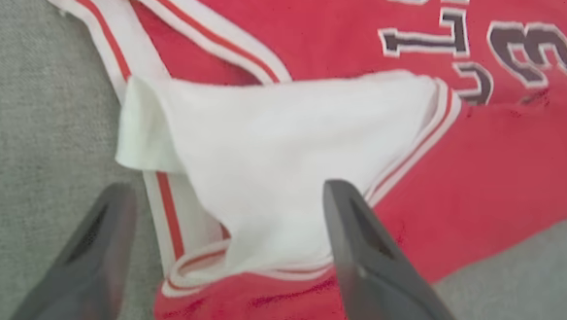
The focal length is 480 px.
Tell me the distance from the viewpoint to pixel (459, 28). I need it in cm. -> 26.2 cm
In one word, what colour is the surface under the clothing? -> Grey
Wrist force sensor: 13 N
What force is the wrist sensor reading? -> 13 N
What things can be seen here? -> A red and white jersey, a grey fabric-like surface and two gripper fingers.
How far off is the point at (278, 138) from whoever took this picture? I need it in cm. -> 15.8 cm
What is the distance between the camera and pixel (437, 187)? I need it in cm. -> 22.0 cm
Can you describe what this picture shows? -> A crumpled red jersey with white striped trim and dark lettering lies on a grey surface, with a white piece of fabric showing in the middle and two dark gripper fingers at the bottom.
